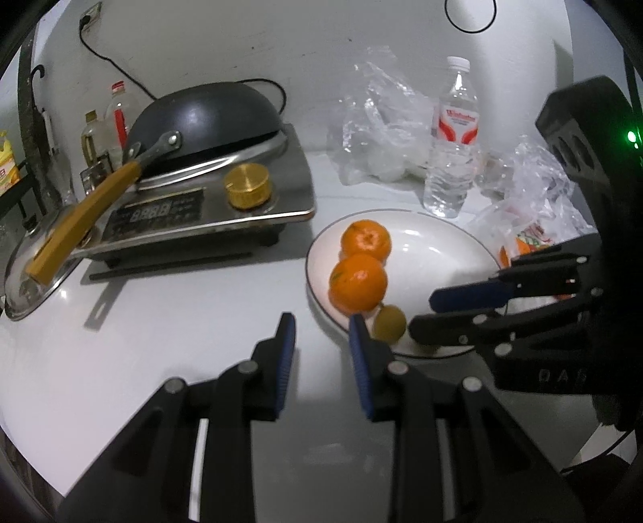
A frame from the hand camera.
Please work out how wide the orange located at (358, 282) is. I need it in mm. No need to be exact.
approximately 42 mm
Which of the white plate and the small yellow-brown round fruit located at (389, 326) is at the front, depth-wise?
the small yellow-brown round fruit
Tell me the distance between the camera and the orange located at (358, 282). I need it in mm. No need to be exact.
approximately 160 mm
